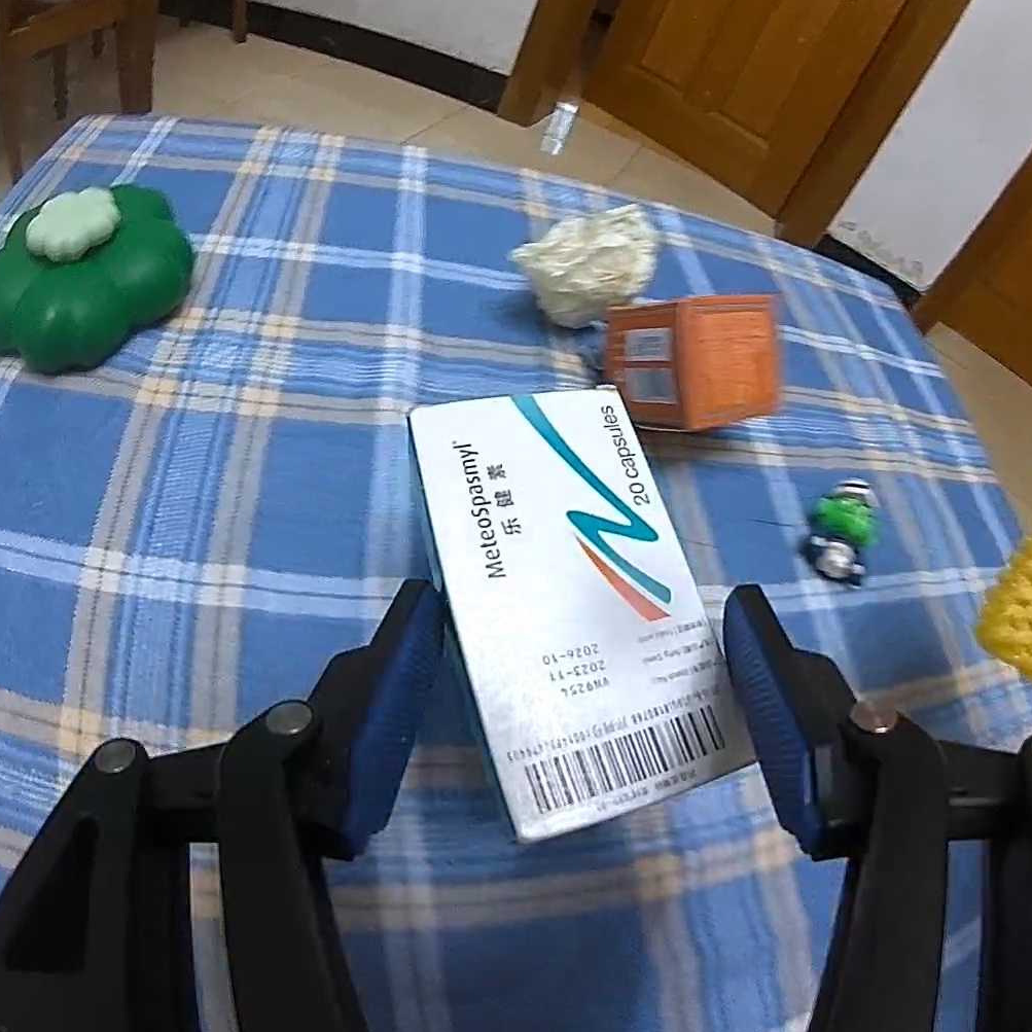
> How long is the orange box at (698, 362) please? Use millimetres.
63 mm
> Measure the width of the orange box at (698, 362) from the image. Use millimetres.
43 mm
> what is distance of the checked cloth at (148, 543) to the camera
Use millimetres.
146 mm
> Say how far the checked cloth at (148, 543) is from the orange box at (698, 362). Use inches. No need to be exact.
7 in
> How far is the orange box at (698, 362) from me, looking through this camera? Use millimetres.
204 mm
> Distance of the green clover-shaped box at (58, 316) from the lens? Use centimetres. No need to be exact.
15 cm
